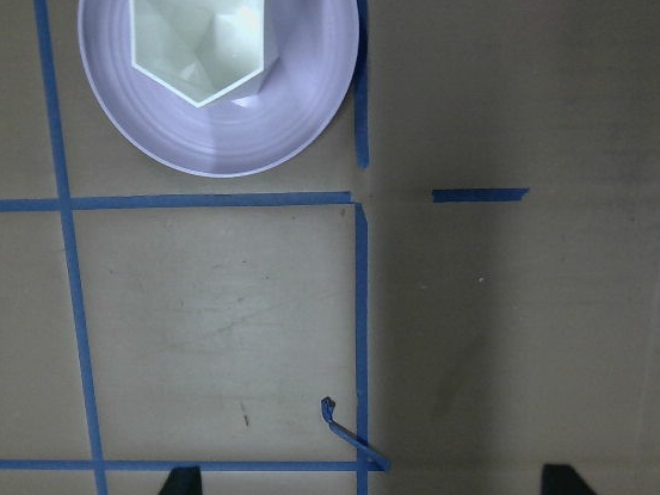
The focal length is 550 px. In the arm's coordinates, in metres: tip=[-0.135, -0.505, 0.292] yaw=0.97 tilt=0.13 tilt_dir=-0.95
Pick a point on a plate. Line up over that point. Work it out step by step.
Plate: at (247, 136)
Where the gripper would land: (363, 259)
Gap right in the picture ~ -0.088 m
Gap up in the picture ~ 0.098 m
Picture right, in the arm's axes = (cos(yaw), sin(yaw)) = (cos(0.97), sin(0.97)) = (0.565, 0.825)
Picture up, in the arm's axes = (-sin(yaw), cos(yaw)) = (-0.825, 0.565)
Move = gap right * picture right + gap up * picture up = -0.088 * (0.565, 0.825) + 0.098 * (-0.825, 0.565) = (-0.131, -0.017) m
Target = tip + move = (-0.135, -0.505) + (-0.131, -0.017) = (-0.266, -0.522) m
Distance to move = sqrt((-0.131)**2 + (-0.017)**2) = 0.132 m
Lined up before moving (within 0.02 m)? 0.132 >= 0.02, so no
